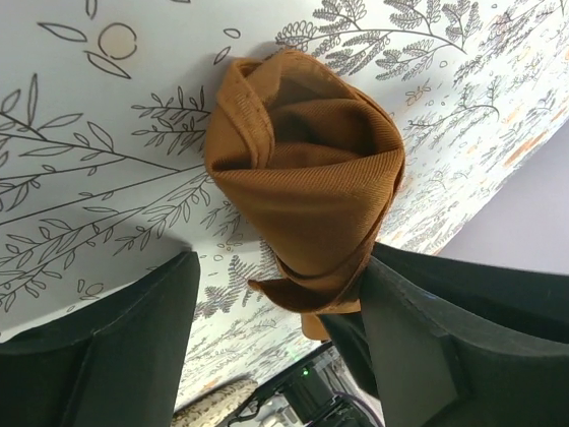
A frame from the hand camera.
Please compute the straight-line distance between the spot at pixel (46, 2) and the spot at pixel (138, 78). Report lengths in cm.
Answer:
2.2
Distance of the spot at pixel (481, 200) relative to the spot at pixel (493, 163) in cm?
Answer:
15.1
Please tell me the depth of the spot at pixel (138, 78) as seen from the camera. Report lengths in cm.
Answer:
8.2
Which of these is closer to the viewer: the spot at pixel (307, 212) or the spot at pixel (493, 163)?
Answer:
spot at pixel (307, 212)
